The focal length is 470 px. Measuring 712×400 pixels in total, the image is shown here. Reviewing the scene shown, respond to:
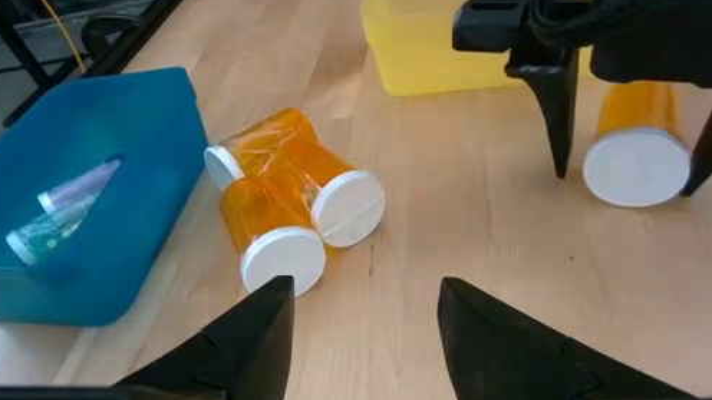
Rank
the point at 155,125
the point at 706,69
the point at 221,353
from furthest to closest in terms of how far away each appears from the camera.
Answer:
the point at 155,125
the point at 706,69
the point at 221,353

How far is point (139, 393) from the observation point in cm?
3.6

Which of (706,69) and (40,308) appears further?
(40,308)

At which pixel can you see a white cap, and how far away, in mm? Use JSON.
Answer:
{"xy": [640, 159], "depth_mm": 241}

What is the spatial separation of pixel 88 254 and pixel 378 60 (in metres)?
0.236

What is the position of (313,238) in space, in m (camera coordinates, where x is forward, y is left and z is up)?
(0.238, 0.022, -0.020)

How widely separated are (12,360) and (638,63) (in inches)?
13.74

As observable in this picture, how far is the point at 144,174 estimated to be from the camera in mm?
279

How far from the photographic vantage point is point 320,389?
0.699 feet

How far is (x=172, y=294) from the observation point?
27.1cm

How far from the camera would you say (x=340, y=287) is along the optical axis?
0.832 ft

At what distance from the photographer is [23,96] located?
9.116 feet

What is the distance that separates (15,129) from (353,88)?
260mm

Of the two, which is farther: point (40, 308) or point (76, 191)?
point (76, 191)

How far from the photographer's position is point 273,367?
0.080 metres

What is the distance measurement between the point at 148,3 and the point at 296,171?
49.2 centimetres

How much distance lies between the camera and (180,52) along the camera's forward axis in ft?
1.756

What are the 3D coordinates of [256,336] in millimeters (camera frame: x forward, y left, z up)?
(72, 16, -22)
